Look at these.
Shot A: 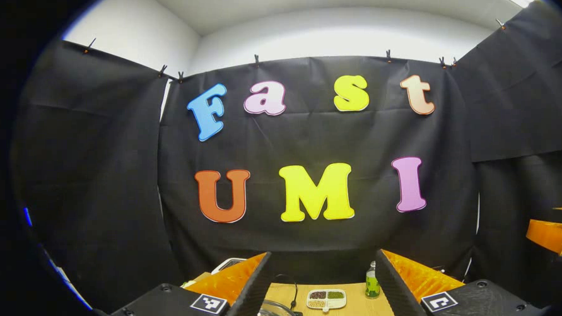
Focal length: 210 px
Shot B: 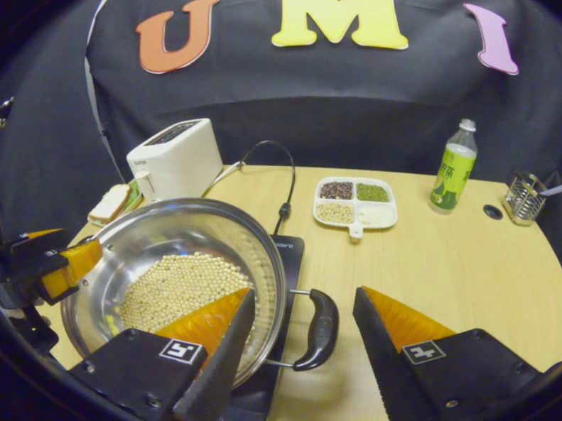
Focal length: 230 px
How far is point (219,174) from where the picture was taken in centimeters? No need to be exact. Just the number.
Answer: 58
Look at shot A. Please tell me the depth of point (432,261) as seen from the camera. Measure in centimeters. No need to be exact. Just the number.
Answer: 63
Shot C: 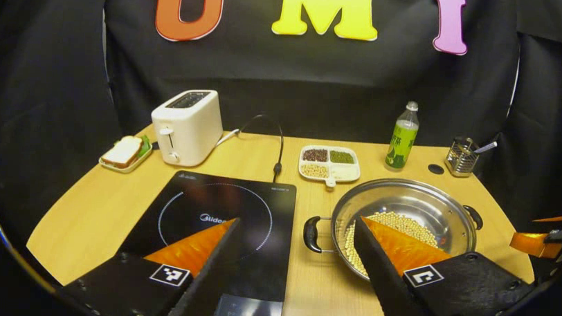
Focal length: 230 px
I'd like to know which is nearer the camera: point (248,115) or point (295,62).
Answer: point (295,62)
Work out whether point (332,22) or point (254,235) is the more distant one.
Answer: point (332,22)
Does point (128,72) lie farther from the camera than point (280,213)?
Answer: Yes.
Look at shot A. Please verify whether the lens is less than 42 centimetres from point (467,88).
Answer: No.
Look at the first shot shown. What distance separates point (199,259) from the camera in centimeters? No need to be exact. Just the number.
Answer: 92
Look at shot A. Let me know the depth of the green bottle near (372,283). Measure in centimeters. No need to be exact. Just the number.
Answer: 53
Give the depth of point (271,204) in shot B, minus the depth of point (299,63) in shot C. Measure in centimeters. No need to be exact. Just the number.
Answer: -16
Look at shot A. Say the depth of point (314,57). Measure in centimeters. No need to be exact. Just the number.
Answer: 102
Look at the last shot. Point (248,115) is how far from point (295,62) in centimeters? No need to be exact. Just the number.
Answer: 25
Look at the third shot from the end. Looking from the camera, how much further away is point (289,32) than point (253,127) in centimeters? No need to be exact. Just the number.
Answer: 26
